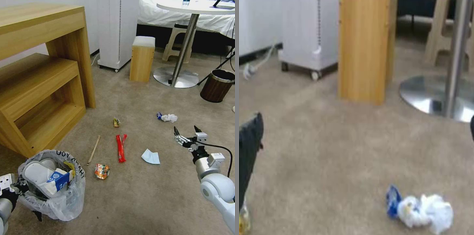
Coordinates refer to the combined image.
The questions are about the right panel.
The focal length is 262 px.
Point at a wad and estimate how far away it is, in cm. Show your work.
Pixel: (422, 209)
Edges: (387, 201), (453, 219)
Apparent span = sqrt((453 - 387)^2 + (219 - 201)^2) = 68 px
True span ≈ 17.7 cm
Depth = focal length * true span / apparent span = 262 * 17.7 / 68 = 68.2 cm
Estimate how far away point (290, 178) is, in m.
0.86
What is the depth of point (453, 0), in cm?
190.0
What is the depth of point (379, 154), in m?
0.99
